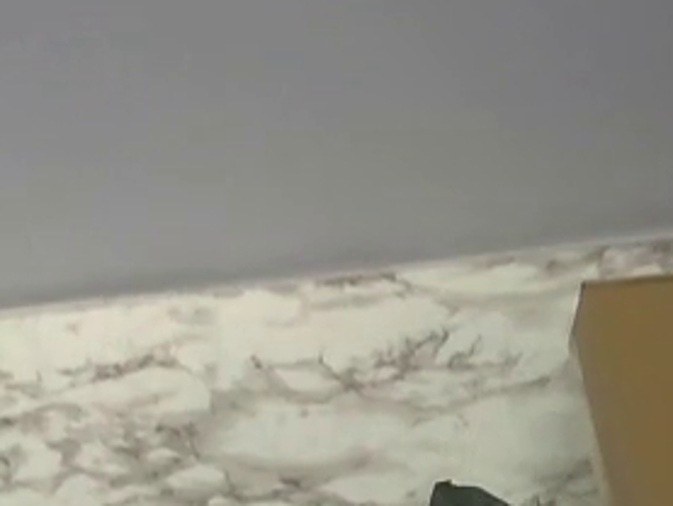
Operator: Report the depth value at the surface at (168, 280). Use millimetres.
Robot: approximately 815 mm
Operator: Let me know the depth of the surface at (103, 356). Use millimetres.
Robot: approximately 765 mm
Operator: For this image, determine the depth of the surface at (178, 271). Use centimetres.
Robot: approximately 80.6 cm
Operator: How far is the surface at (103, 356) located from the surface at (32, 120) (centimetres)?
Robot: approximately 19.6 cm
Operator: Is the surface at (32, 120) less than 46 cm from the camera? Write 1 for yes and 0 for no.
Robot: 0
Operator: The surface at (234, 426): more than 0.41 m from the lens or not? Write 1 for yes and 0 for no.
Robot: 1
